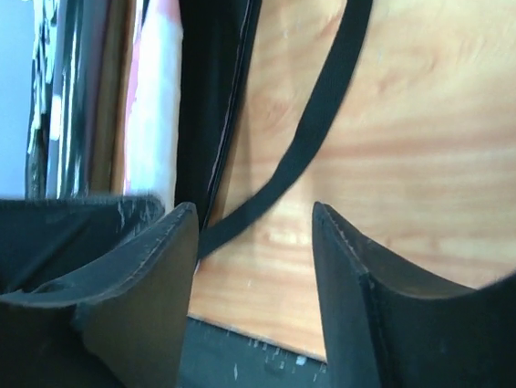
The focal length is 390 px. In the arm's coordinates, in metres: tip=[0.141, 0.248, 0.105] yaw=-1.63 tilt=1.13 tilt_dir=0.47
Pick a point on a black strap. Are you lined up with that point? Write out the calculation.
Black strap: pixel (332, 82)
Where the gripper would land if it went straight down: (373, 201)
Gap right in the picture ≈ -0.026 m
Gap up in the picture ≈ 0.071 m
Picture right, in the arm's axes = (cos(yaw), sin(yaw)) = (cos(-1.63), sin(-1.63)) = (-0.059, -0.998)
Picture up, in the arm's axes = (-sin(yaw), cos(yaw)) = (0.998, -0.059)
Move = gap right × picture right + gap up × picture up = -0.026 × (-0.059, -0.998) + 0.071 × (0.998, -0.059) = (0.072, 0.022) m
Target = tip + move = (0.141, 0.248) + (0.072, 0.022) = (0.213, 0.270) m
Distance to move = √(0.072² + 0.022²) = 0.075 m
Lined up (within 0.02 m)? 0.075 ≥ 0.02, so no
